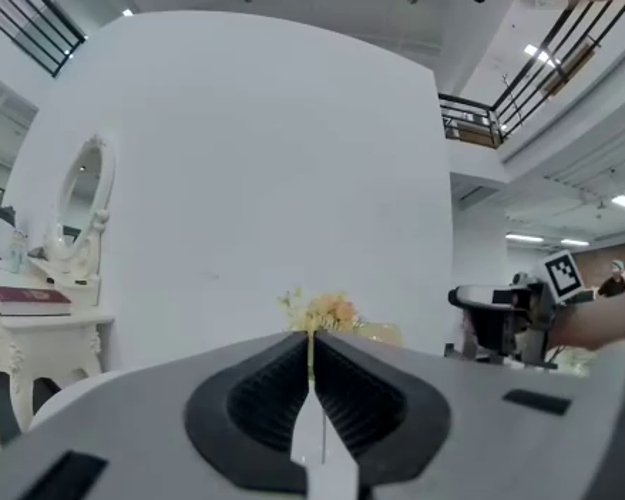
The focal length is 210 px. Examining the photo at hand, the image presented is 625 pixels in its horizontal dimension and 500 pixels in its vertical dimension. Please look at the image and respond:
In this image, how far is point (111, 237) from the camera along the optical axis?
750 millimetres

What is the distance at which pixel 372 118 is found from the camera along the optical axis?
72.6cm

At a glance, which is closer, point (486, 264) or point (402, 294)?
point (402, 294)

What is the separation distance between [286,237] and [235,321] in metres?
0.328

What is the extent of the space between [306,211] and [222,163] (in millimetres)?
388

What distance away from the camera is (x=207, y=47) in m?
0.846

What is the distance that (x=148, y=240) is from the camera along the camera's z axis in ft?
2.410

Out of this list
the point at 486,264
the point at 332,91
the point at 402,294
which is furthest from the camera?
the point at 486,264

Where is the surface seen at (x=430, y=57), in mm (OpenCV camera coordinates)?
(2718, -4202, 3333)

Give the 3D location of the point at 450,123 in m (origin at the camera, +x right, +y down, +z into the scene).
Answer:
(2.040, -1.787, 2.494)

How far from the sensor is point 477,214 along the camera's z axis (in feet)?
10.723

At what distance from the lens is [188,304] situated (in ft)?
2.291

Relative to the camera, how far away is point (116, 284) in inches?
28.63

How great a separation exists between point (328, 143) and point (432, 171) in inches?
15.62

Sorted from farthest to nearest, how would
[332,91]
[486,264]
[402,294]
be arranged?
[486,264]
[332,91]
[402,294]

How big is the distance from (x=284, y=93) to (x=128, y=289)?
1.053 m

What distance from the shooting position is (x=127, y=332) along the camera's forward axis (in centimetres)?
70.3

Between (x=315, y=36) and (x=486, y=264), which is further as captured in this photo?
(x=486, y=264)

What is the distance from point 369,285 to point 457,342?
11.512 feet

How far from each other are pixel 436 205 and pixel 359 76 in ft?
2.134

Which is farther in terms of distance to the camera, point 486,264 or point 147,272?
point 486,264

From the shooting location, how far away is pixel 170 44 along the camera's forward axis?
889mm

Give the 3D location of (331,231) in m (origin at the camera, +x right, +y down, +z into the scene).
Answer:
(0.060, -0.059, 0.693)
